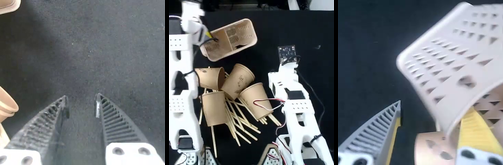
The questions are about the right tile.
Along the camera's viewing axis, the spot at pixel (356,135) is 0.089 metres out.
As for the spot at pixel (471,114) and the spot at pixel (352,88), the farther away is the spot at pixel (352,88).
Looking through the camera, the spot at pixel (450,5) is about 0.272 metres away.
